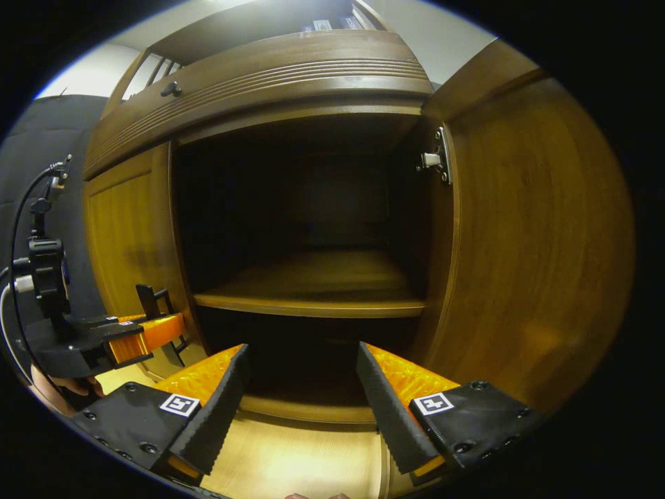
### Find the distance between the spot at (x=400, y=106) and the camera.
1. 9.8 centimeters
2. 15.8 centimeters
2. 15.8 centimeters

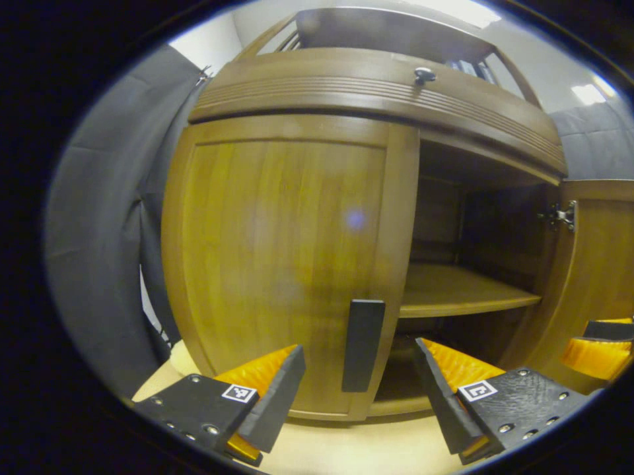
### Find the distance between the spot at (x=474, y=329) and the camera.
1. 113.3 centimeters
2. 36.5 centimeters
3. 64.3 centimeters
2. 36.5 centimeters

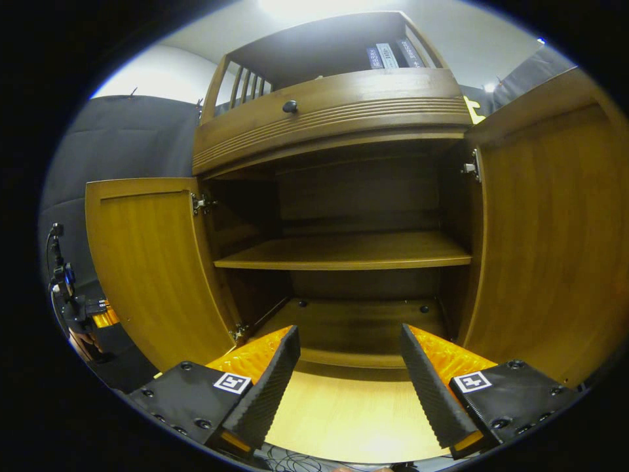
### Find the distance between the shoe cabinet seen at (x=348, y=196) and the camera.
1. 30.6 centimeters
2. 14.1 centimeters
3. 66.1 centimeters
3. 66.1 centimeters

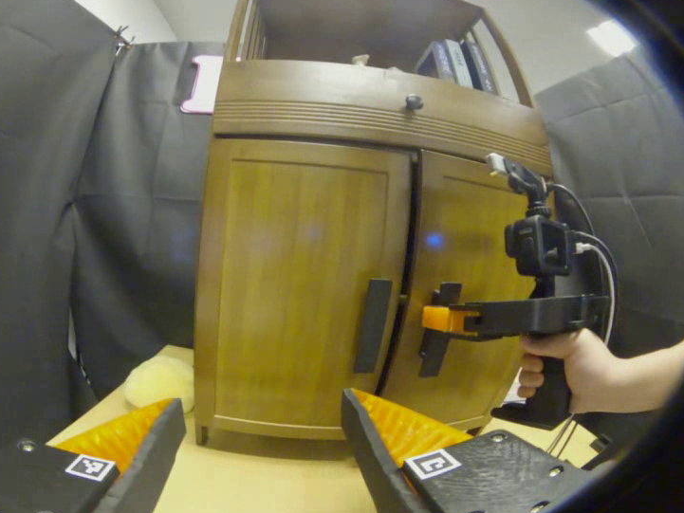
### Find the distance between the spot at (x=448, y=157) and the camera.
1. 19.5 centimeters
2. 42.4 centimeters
2. 42.4 centimeters

